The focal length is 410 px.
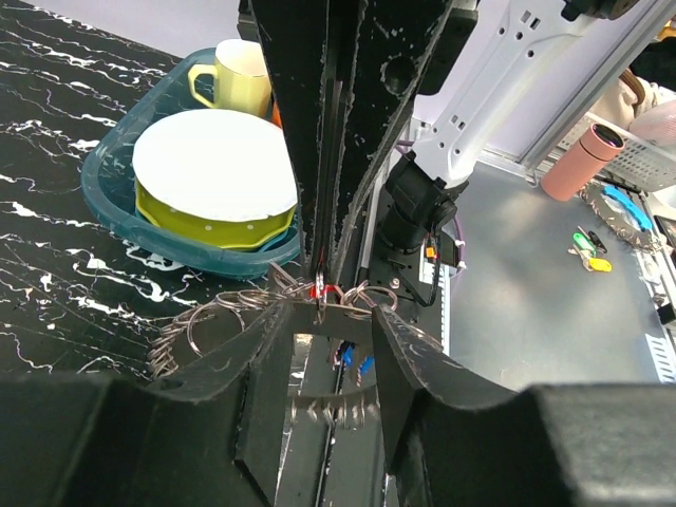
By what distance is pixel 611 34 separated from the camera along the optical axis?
0.627 metres

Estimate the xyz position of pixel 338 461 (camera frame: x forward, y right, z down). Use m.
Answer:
(0.408, -0.001, 0.203)

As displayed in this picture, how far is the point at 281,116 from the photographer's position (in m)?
0.113

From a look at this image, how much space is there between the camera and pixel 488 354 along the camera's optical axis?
532 millimetres

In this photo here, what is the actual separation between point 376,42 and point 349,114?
0.77 inches

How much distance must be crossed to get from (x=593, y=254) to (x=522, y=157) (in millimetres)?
227

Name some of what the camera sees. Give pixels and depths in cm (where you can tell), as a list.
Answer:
- blue key (367,364)
- yellow bowl (202,226): 44.5 cm
- blue tub (107,202): 40.6 cm
- red key (314,292): 15.1 cm

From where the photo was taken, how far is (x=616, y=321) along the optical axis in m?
0.635

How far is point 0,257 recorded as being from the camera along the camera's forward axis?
1.403 feet

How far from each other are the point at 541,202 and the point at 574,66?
23.1 cm

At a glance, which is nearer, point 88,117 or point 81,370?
point 81,370

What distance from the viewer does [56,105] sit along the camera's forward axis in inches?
22.24

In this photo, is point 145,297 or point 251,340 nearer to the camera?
point 251,340

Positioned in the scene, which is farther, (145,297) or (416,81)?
(145,297)

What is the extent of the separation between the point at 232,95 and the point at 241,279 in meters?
0.261

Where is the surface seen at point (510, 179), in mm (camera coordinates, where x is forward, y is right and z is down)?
(775, 324, -148)

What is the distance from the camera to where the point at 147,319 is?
17.08 inches

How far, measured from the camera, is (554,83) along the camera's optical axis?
69.7 cm
